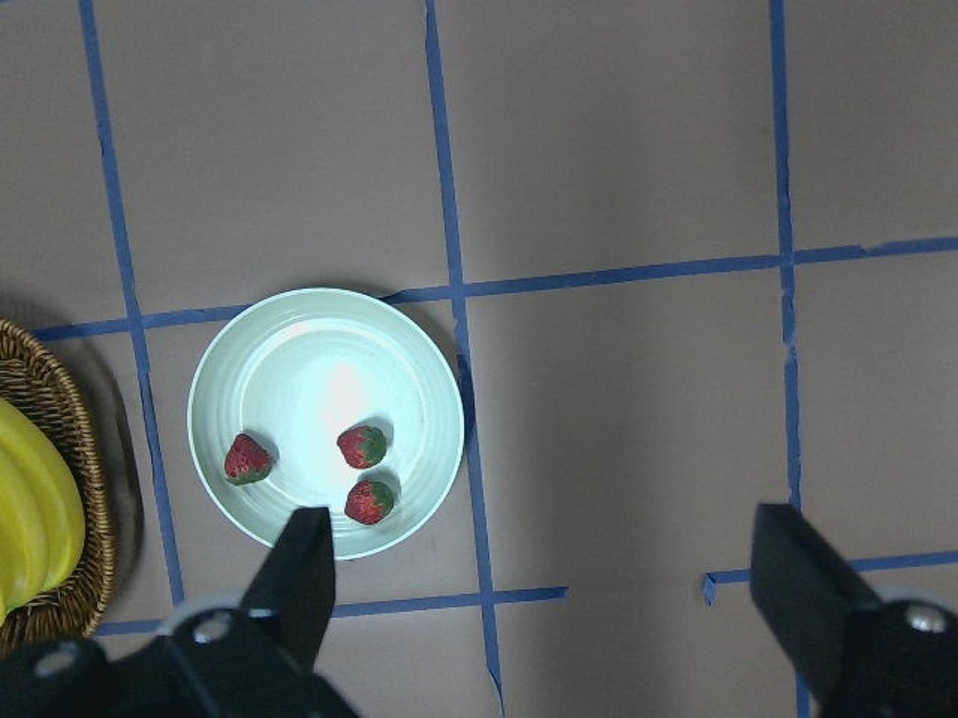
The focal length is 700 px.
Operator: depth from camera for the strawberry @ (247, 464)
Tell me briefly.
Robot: I'd say 49.5cm.
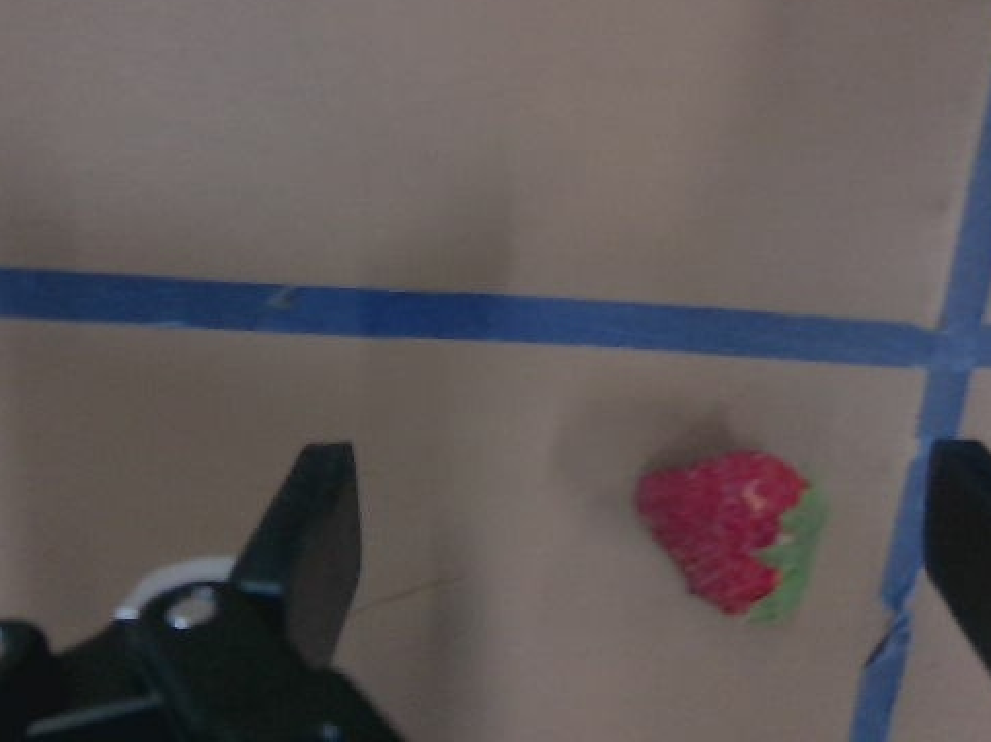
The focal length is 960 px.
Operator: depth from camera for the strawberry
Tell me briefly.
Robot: I'd say 17.9cm.
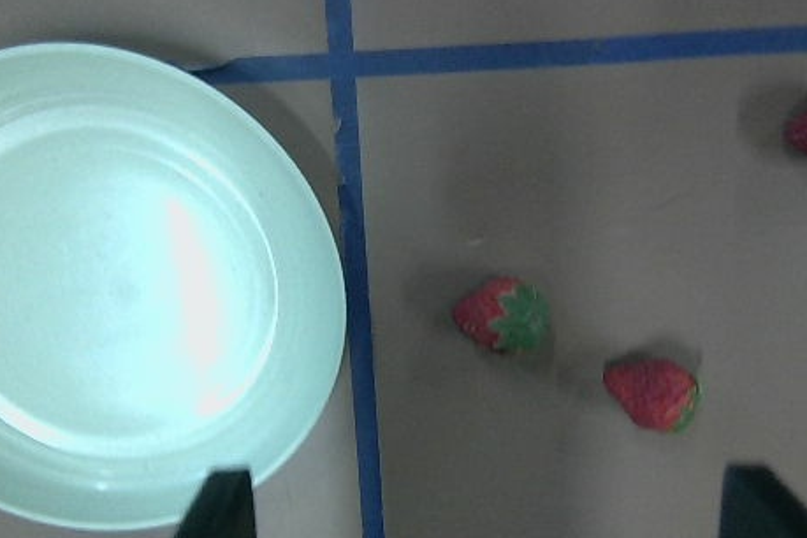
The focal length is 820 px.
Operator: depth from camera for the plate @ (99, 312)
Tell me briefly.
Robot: I'd say 33.8cm.
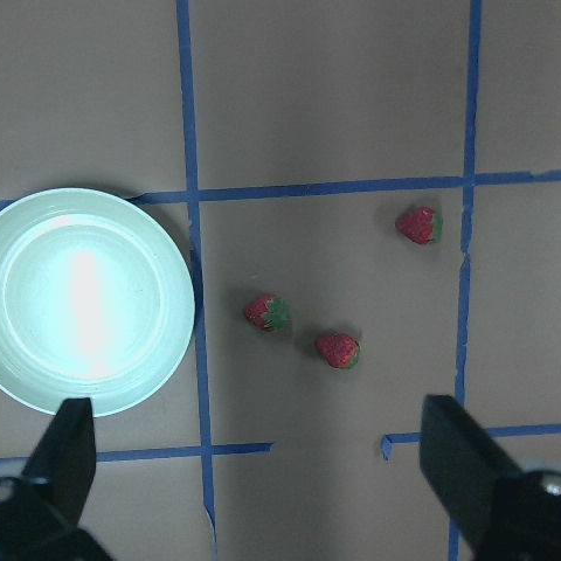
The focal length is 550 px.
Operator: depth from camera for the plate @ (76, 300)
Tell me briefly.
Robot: I'd say 47.6cm.
